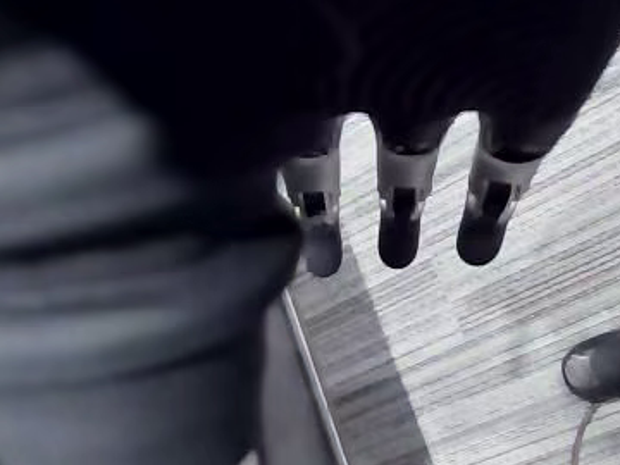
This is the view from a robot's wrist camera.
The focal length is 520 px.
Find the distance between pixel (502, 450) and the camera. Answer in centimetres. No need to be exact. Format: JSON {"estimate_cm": 50}
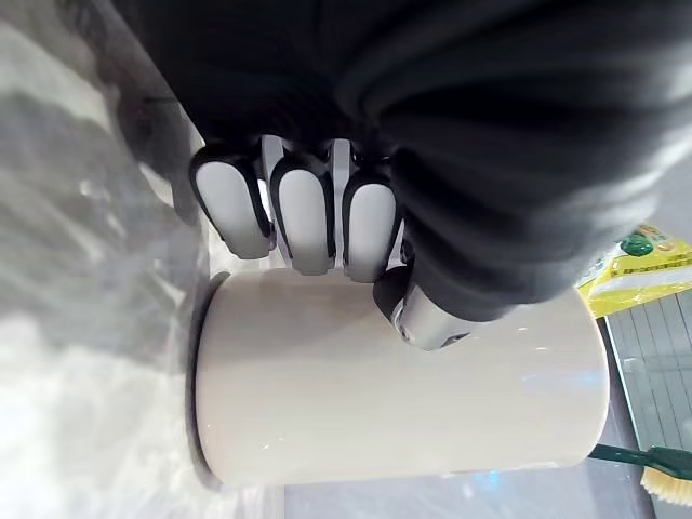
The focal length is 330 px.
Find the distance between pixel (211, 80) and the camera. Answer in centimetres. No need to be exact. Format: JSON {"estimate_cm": 6}
